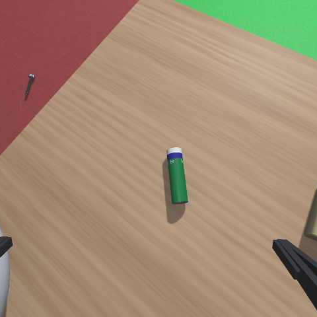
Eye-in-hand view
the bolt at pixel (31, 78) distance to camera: 29.0 cm
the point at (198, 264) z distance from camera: 19.6 cm
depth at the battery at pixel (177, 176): 20.8 cm
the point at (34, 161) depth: 25.8 cm
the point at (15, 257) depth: 22.9 cm
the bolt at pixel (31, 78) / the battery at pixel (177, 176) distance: 21.8 cm
